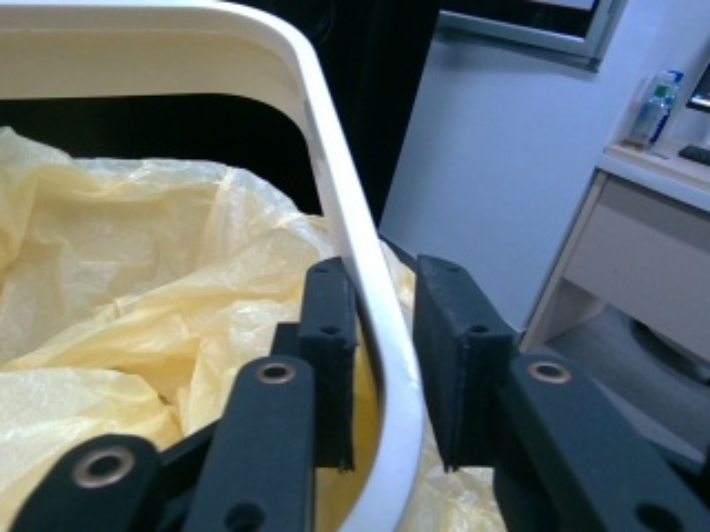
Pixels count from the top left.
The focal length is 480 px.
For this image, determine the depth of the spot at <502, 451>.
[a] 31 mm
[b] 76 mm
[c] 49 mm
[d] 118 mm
b
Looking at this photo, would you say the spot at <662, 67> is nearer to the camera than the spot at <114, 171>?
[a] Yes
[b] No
b
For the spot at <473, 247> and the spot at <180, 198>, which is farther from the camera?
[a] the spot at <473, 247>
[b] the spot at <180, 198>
a
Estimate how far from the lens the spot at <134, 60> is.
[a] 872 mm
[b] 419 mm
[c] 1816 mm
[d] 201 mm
d
